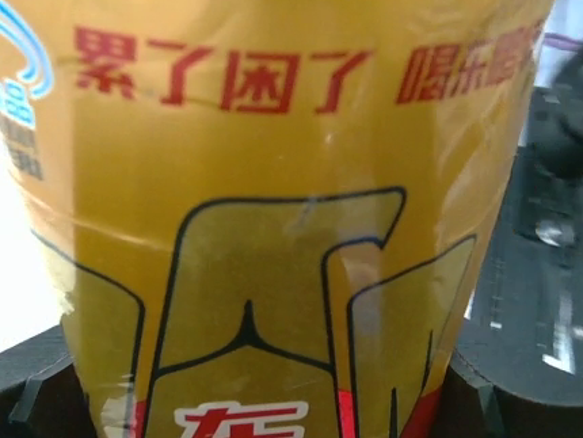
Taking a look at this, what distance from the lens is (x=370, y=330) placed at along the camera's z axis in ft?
0.22

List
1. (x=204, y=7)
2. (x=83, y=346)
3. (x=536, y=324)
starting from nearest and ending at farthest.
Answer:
1. (x=204, y=7)
2. (x=83, y=346)
3. (x=536, y=324)

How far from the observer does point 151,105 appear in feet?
0.17

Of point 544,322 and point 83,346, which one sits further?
point 544,322

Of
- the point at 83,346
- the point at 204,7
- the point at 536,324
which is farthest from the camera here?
the point at 536,324

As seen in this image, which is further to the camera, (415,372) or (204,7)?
(415,372)

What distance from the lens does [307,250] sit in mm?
59

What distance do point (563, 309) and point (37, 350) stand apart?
18.99 inches

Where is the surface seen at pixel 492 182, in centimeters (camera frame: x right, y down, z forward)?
(2.5, -0.5, 6.7)

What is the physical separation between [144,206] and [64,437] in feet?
0.15

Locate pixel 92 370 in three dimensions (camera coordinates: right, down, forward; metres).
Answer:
(-0.027, 0.020, 0.072)

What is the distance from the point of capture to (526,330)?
1.511 ft

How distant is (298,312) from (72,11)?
39 mm

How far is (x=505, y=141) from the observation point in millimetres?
64

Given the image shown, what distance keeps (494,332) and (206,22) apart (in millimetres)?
464

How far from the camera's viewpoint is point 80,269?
0.06 m

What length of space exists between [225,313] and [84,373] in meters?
0.03

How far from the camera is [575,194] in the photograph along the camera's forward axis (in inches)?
20.93

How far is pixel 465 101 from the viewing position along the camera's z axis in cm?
5.7

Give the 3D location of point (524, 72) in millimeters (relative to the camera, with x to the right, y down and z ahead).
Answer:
(27, -17, 60)

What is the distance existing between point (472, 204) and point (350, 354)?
2.4 cm

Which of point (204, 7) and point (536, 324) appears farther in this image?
point (536, 324)

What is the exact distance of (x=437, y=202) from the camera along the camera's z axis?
62mm
